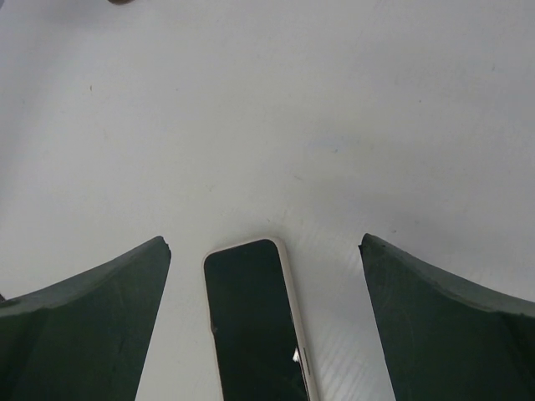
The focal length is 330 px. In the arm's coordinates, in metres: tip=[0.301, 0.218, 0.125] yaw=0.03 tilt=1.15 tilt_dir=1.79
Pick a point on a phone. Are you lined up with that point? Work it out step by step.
Phone: at (255, 319)
Spot straight below the gripper: (323, 258)
Offset right in the picture: about -0.052 m
Offset up in the picture: about -0.046 m
Picture right, in the arm's axes = (cos(yaw), sin(yaw)) = (cos(0.03), sin(0.03)) = (1.000, 0.030)
Picture up, in the arm's axes = (-sin(yaw), cos(yaw)) = (-0.030, 1.000)
Move = offset right * picture right + offset up * picture up = -0.052 * (1.000, 0.030) + (-0.046) * (-0.030, 1.000) = (-0.051, -0.048) m
Target = tip + move = (0.301, 0.218) + (-0.051, -0.048) = (0.250, 0.170) m
Distance to move = sqrt((-0.051)^2 + (-0.048)^2) = 0.070 m
Lined up (within 0.02 m)? 0.070 >= 0.02, so no
